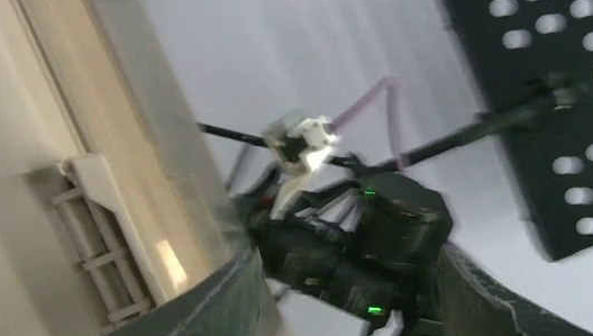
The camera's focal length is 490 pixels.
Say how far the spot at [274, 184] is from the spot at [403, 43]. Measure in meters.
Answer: Approximately 0.479 metres
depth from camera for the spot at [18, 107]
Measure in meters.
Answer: Approximately 0.202 metres
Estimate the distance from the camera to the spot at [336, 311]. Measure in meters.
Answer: Approximately 0.855 metres
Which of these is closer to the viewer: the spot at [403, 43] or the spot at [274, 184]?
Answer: The spot at [274, 184]
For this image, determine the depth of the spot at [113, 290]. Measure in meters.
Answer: Approximately 0.194 metres
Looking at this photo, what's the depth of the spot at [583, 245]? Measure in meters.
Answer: Approximately 0.586 metres
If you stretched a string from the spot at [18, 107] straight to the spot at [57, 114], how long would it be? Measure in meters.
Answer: Approximately 0.020 metres
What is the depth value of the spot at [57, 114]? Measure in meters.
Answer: Approximately 0.220 metres
